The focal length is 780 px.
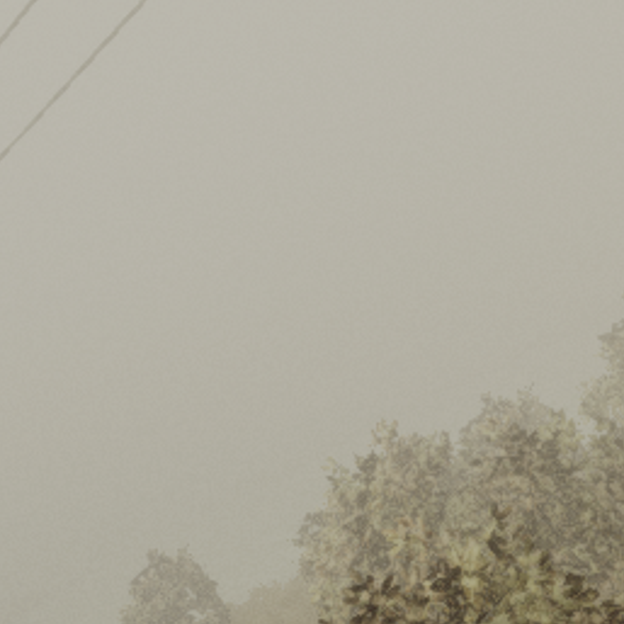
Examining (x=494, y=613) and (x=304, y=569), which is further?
(x=304, y=569)

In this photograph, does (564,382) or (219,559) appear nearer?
(219,559)

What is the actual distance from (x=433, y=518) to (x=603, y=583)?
225 cm

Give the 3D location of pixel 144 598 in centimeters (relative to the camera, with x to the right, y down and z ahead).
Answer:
(-448, 754, 1970)

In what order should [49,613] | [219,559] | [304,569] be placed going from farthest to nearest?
1. [49,613]
2. [219,559]
3. [304,569]

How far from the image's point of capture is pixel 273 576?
2824 cm

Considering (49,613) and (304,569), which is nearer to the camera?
(304,569)

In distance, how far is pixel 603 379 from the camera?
16067 mm

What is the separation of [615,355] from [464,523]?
7676 mm

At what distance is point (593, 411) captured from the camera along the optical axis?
631 inches

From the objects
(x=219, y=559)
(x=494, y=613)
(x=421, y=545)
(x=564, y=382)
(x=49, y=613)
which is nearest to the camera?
(x=494, y=613)

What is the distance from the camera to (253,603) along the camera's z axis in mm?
22048

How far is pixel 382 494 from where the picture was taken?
39.9 ft

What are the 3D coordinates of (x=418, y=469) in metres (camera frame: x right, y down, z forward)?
(1.50, 2.41, 11.96)
